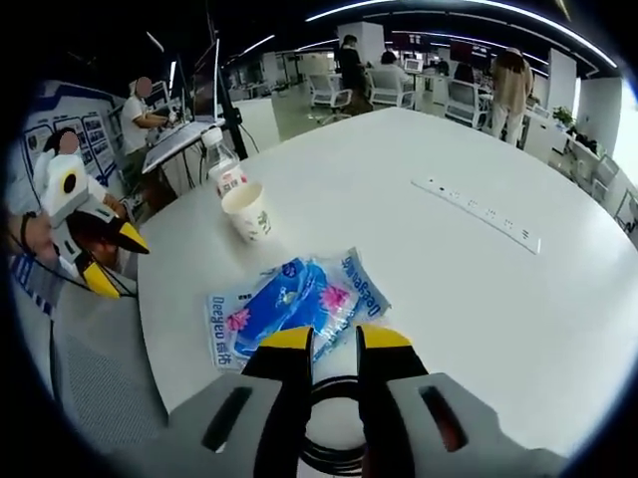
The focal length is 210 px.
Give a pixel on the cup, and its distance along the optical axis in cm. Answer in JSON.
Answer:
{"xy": [247, 211], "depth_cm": 26.6}

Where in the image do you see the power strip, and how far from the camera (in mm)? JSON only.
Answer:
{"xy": [478, 214], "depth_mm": 311}

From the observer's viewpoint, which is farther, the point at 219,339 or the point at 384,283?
the point at 384,283

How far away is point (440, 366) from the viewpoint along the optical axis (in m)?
0.166

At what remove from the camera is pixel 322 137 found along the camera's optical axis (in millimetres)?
625

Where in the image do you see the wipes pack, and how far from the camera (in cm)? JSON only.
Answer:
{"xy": [284, 304], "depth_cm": 20.9}

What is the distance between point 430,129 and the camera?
626 millimetres

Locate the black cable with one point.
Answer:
(329, 418)

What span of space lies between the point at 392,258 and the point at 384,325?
0.096 metres

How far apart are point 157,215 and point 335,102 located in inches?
119.09

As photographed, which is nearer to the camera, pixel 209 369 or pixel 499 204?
pixel 209 369

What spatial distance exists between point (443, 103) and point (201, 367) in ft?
18.658

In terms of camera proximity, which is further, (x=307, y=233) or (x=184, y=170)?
(x=184, y=170)

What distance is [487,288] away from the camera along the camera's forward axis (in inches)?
8.50

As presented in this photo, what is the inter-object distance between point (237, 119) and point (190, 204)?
0.352 meters

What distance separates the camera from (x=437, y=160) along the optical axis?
1.497 ft

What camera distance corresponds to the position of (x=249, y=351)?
0.164 m

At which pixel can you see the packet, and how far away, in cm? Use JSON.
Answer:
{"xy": [361, 284], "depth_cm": 22.5}

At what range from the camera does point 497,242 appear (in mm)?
263

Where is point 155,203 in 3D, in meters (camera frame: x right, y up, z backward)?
(-1.680, 0.288, -1.526)

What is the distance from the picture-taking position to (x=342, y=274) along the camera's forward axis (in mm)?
255

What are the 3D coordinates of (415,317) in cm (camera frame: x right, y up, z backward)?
(9.8, -9.5, -21.2)
